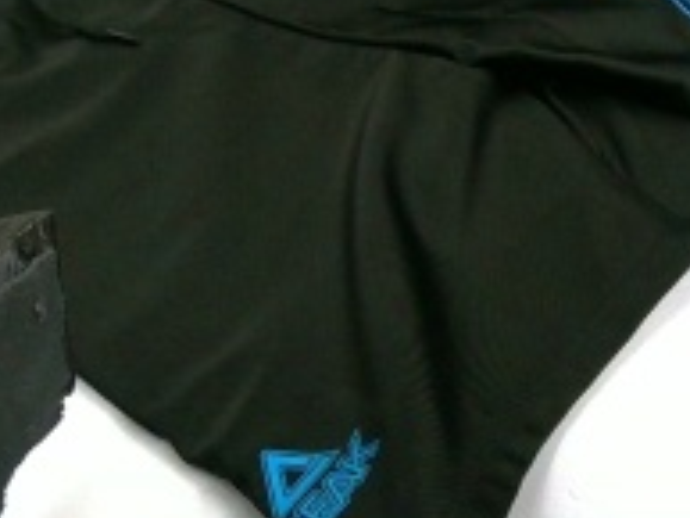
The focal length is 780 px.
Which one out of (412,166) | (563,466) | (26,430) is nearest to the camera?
(26,430)

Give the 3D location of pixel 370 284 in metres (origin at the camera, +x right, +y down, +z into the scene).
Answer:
(0.008, 0.007, 0.237)

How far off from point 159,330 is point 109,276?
0.027 meters

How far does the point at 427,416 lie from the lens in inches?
7.95

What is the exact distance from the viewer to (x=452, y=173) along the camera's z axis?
0.878ft

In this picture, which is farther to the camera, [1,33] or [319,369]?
[1,33]

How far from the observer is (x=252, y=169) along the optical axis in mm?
274

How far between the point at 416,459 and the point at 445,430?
12 millimetres

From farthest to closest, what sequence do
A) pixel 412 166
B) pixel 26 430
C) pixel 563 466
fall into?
pixel 412 166
pixel 563 466
pixel 26 430

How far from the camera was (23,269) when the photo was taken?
0.084 meters

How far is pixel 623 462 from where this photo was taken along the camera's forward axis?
21.3 cm

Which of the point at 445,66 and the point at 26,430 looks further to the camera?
the point at 445,66

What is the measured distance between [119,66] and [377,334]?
162 mm

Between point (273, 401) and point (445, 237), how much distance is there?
0.078 metres

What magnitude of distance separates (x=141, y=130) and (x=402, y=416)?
0.498ft

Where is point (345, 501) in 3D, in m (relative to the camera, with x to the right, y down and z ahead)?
(0.000, 0.058, 0.188)

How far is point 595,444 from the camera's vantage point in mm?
217

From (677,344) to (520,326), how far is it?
4.9 cm

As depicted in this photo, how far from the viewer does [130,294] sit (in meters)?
0.245

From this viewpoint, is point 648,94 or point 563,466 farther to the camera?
point 648,94

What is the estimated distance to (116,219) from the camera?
263 millimetres

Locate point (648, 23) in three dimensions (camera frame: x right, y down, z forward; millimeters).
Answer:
(121, -94, 299)

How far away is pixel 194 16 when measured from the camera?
1.067 ft
